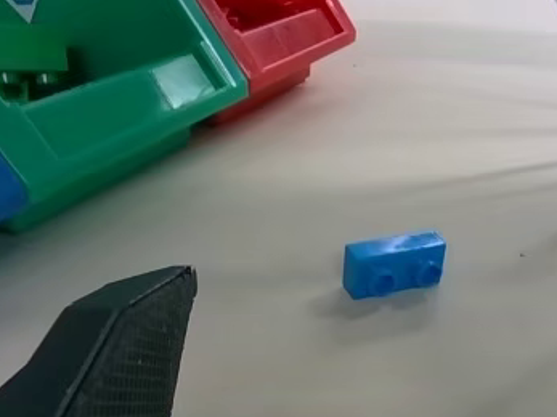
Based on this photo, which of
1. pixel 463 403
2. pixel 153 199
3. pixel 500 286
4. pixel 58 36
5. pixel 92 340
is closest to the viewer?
pixel 92 340

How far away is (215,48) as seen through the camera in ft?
0.954

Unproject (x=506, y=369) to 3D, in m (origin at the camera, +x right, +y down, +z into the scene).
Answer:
(0.062, 0.044, 0.163)

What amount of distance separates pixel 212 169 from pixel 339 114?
9.3 cm

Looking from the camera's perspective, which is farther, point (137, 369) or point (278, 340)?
point (278, 340)

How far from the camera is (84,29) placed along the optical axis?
317mm

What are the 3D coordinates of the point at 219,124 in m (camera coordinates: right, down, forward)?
(-0.028, -0.041, 0.322)

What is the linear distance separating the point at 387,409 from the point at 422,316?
0.042 m

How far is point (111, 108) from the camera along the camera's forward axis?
23.3 centimetres

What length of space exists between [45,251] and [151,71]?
0.083 meters

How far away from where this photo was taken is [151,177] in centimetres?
27.0

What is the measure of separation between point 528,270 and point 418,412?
3.23 inches

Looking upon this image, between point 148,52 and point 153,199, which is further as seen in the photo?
point 148,52

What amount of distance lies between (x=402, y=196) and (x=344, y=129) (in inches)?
3.07

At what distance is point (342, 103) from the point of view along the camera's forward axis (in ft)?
1.167

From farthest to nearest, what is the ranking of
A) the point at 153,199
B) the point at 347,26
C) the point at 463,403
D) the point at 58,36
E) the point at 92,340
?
the point at 347,26, the point at 58,36, the point at 153,199, the point at 463,403, the point at 92,340

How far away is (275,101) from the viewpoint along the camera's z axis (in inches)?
13.99

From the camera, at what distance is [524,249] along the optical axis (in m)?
0.218

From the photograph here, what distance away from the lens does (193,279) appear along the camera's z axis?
0.353 feet

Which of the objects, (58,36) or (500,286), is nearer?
(500,286)

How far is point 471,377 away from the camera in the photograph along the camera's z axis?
160 millimetres

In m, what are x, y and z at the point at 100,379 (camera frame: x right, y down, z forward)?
(-0.019, 0.018, 0.070)

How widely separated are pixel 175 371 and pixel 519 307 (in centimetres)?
12.9
